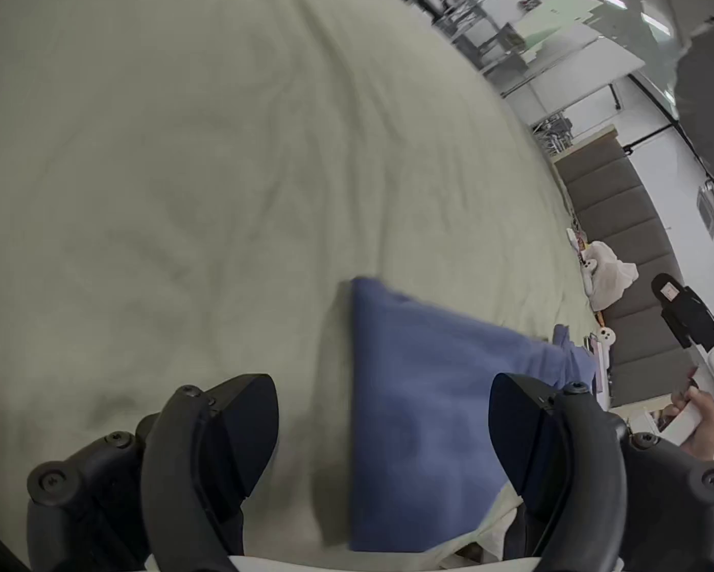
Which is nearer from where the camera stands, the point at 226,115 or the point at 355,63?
the point at 226,115

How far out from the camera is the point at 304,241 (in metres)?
0.156

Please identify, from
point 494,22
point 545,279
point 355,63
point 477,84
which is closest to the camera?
point 355,63

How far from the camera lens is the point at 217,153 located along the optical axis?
134 mm

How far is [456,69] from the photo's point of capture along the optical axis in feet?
1.790

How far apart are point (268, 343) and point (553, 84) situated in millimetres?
3583

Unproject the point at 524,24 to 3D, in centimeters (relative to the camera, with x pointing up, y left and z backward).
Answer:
(345.4, -219.0, -229.2)

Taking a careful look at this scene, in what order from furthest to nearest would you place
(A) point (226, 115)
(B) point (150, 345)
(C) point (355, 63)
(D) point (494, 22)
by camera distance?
(D) point (494, 22) > (C) point (355, 63) > (A) point (226, 115) > (B) point (150, 345)

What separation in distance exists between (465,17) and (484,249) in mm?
4442

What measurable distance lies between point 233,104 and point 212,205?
0.247 ft

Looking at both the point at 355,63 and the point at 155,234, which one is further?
the point at 355,63

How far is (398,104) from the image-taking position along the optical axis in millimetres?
273

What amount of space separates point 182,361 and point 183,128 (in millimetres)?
117

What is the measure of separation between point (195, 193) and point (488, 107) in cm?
74.3

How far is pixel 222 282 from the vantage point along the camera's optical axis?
0.123 meters

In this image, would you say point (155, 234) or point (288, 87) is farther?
point (288, 87)

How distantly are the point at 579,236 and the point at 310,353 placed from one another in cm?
110.8

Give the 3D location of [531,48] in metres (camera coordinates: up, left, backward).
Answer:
(2.870, -2.100, -2.253)

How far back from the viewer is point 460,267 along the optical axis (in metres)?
0.249

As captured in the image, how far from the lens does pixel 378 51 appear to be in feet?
0.979

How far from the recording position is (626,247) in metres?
0.757

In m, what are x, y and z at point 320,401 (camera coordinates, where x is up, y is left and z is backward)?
(-0.057, 0.018, -0.136)

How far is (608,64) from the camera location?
146.6cm
